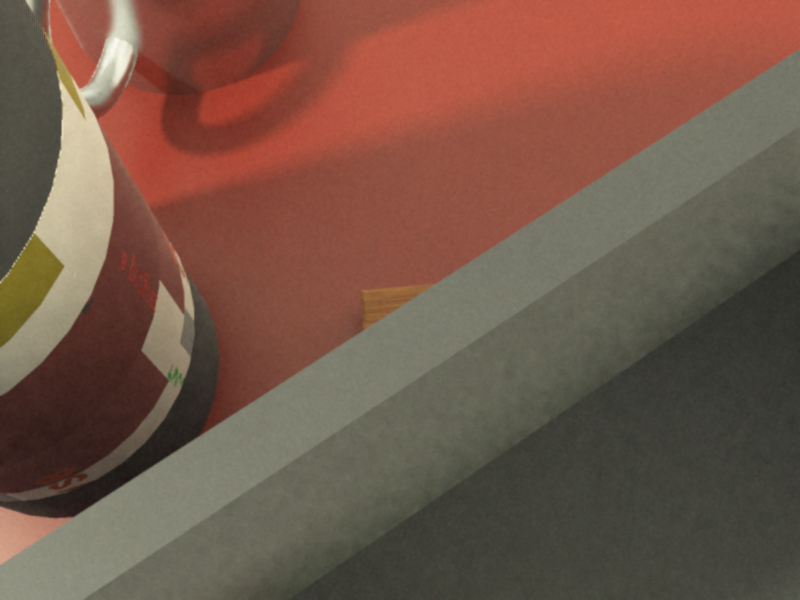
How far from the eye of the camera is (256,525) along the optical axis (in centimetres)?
17.2

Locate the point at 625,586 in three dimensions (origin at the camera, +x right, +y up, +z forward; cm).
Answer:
(6.3, -8.0, 30.2)

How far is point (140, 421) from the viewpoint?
0.27 metres

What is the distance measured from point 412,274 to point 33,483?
0.13 m

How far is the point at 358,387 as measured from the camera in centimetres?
14.9

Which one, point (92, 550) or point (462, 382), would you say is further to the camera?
point (462, 382)

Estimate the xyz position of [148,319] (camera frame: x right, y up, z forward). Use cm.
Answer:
(-5.6, -0.4, 24.1)

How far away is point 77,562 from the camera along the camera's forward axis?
14.2 centimetres

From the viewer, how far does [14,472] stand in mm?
241

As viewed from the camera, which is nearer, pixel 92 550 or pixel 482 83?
pixel 92 550

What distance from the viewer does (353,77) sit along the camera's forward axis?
354mm

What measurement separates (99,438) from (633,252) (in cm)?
14.1

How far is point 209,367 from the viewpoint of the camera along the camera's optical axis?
0.31 metres

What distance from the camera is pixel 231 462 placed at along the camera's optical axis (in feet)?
0.48

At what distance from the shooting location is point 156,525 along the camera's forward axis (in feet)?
0.47

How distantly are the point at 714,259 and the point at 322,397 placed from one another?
0.378 ft

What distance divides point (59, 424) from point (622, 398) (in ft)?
0.54

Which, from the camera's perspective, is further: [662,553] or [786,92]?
[662,553]

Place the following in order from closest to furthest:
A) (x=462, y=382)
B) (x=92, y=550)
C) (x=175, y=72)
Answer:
(x=92, y=550), (x=462, y=382), (x=175, y=72)

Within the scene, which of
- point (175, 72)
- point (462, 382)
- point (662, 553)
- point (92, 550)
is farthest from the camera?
point (175, 72)

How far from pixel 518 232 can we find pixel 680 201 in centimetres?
2.4

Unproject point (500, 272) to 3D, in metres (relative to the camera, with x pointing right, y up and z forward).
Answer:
(0.014, 0.004, 0.154)

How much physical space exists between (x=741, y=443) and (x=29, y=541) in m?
0.21
